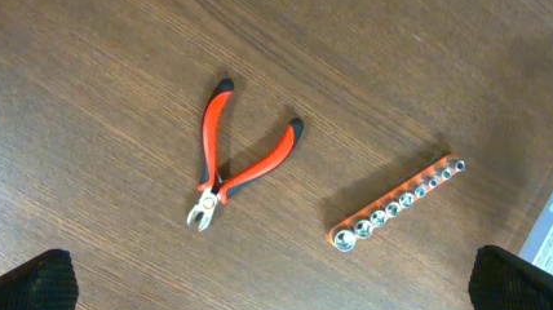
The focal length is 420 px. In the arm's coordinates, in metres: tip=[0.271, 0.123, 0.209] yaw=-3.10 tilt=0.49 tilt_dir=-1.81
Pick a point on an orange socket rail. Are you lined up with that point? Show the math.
Orange socket rail: at (446, 164)
Going straight down, the gripper lands at: (230, 171)
Error right in the image ≈ 0.170 m
Error up in the image ≈ 0.006 m
Image right, in the arm's axes = (cos(yaw), sin(yaw)) = (cos(-3.10), sin(-3.10)) = (-0.999, -0.042)
Image up, in the arm's axes = (-sin(yaw), cos(yaw)) = (0.042, -0.999)
Move = error right × image right + error up × image up = 0.170 × (-0.999, -0.042) + 0.006 × (0.042, -0.999) = (-0.170, -0.013) m
Goal = tip + move = (0.271, 0.123) + (-0.170, -0.013) = (0.101, 0.110) m
Length of the move = √((-0.170)² + (-0.013)²) = 0.170 m
Lined up (within 0.02 m)? 0.170 ≥ 0.02, so no
